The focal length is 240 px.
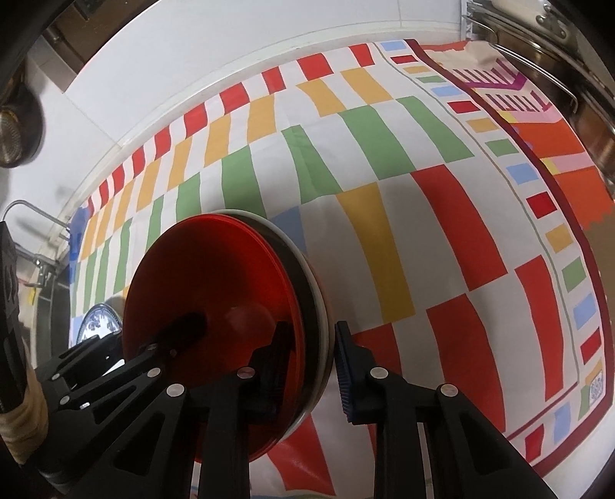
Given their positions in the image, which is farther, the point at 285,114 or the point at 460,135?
the point at 285,114

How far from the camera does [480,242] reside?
5.42 inches

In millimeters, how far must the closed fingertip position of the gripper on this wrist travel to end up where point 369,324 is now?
37

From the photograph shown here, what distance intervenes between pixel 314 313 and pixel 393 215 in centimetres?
10.6

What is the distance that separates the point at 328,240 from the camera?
16.6 centimetres

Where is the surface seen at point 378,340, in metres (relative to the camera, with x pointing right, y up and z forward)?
(0.041, -0.047, 0.136)

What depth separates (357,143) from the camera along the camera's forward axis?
7.53 inches

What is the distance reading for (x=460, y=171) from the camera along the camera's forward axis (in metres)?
0.16

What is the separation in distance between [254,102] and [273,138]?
0.11 metres

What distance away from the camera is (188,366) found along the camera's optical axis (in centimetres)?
13.0

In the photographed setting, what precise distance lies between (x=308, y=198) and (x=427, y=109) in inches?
6.56

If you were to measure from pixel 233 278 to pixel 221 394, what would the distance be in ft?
0.28

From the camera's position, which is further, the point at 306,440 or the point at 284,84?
the point at 284,84

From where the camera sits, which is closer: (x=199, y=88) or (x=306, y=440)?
(x=306, y=440)

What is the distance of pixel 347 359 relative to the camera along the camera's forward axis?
3.40 inches

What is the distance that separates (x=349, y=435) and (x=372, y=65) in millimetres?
409

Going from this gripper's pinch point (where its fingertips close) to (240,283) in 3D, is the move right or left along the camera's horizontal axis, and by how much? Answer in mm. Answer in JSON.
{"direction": "left", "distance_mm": 44}

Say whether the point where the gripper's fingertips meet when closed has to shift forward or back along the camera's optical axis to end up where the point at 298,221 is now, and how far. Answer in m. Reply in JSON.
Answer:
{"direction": "forward", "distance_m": 0.049}

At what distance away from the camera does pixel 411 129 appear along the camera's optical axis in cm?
18.4

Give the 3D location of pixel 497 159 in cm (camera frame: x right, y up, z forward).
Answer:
(17.2, 9.7, 15.2)

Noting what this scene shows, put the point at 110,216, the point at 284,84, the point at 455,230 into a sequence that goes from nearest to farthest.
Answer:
the point at 455,230, the point at 284,84, the point at 110,216

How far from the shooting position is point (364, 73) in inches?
9.19

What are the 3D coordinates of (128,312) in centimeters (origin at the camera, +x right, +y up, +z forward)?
(-11.0, -2.9, 11.0)

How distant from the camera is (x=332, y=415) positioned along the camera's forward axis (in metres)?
0.12

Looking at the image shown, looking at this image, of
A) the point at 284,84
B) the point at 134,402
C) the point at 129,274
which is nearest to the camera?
the point at 134,402

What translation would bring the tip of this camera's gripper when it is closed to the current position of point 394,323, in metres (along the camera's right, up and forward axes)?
(0.051, 0.000, 0.008)

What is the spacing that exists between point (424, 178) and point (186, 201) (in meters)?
0.23
